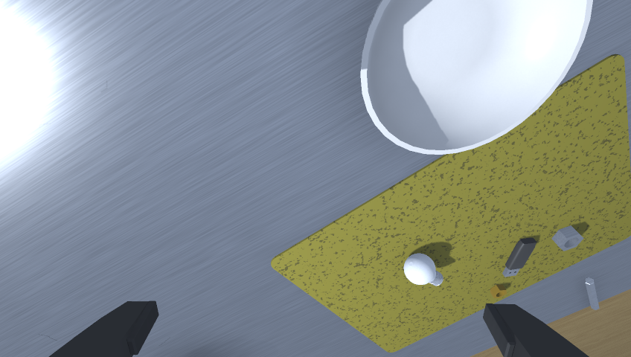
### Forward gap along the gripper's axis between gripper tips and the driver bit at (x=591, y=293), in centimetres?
Looks like 23.9 cm.

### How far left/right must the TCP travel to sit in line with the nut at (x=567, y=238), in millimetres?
It's 211 mm to the right.

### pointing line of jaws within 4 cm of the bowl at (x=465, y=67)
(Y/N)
N

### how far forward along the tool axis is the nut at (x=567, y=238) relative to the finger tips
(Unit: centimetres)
About 18.9 cm.

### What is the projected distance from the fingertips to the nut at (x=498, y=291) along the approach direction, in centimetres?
It's 20.4 cm.

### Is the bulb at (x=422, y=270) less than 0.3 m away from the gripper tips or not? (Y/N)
Y

